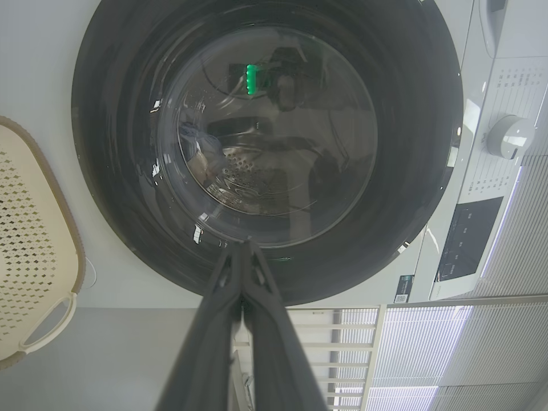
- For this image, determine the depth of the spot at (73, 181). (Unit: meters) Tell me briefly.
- The spot at (73, 181) appears at a camera distance of 0.415m.
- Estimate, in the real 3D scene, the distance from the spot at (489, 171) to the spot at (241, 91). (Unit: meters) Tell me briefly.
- Straight-line distance, the spot at (489, 171) to the spot at (241, 91): 0.369m.
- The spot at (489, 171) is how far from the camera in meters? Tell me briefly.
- Relative to the camera, the spot at (489, 171) sits at a depth of 0.420m.
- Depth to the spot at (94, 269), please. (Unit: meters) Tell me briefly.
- The distance from the camera to the spot at (94, 269) is 0.491m.
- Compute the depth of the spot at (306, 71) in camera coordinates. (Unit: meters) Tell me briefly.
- The range from the camera to the spot at (306, 71) is 0.353m.
